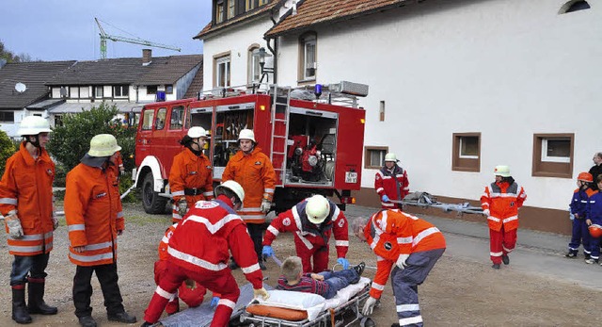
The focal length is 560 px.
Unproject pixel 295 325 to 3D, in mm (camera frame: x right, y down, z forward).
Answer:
(-43, 1331, 4590)

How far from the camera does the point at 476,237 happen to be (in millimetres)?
11352

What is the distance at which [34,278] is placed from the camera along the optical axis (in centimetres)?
555

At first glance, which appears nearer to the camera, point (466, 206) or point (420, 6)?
point (466, 206)

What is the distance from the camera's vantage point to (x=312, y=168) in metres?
10.7

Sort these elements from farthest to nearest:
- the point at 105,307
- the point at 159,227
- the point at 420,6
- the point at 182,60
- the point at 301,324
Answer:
the point at 182,60, the point at 420,6, the point at 159,227, the point at 105,307, the point at 301,324

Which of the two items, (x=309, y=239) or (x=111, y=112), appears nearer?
(x=309, y=239)

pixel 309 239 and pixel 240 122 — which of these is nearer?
pixel 309 239

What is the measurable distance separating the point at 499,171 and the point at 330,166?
3337 mm

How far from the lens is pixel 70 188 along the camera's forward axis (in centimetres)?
508

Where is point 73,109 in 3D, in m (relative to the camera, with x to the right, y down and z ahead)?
(-19.01, -4.49, 46.69)

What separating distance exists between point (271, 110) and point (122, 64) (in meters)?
43.4

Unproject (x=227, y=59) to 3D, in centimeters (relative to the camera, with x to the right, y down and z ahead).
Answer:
(-316, -443, 2386)

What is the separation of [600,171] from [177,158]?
734 centimetres

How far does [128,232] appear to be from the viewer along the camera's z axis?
11008 mm

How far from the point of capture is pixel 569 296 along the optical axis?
23.1 feet

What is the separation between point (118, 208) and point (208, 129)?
5975 millimetres

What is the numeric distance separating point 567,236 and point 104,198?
936 cm

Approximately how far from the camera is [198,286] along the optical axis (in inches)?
223

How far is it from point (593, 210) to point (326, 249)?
5075 mm

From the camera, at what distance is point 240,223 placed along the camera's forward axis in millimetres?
4488

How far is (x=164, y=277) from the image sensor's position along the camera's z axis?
470cm

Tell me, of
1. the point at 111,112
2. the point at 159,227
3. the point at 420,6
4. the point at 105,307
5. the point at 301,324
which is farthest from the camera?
the point at 111,112
